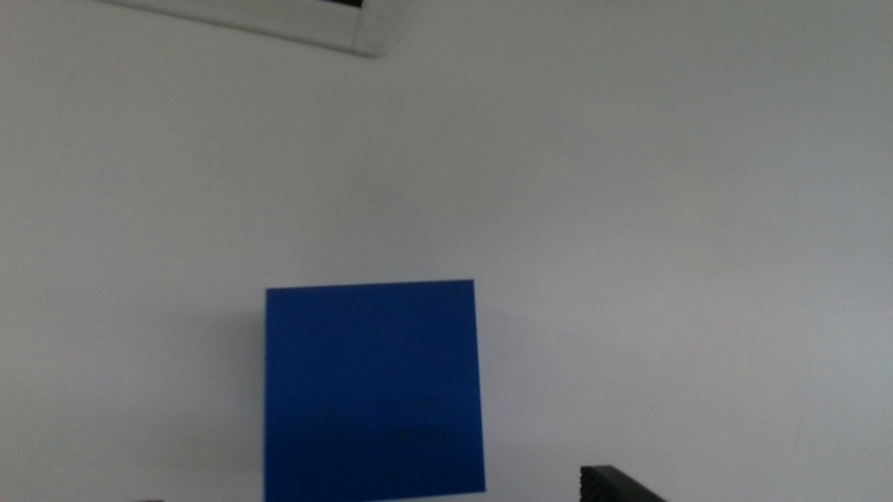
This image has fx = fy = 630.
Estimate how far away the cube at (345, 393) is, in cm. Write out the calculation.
True size ≈ 4.8 cm
Opposite edges: (265, 397), (478, 388)
Size in pixels = √((478 − 265)² + (397 − 388)²) = 213 px
Distance = focal length × true size ÷ size in pixels = 630 × 4.8 ÷ 213 = 14.2 cm
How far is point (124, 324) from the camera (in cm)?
18.9
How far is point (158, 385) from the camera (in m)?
0.186
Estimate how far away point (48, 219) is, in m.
0.194
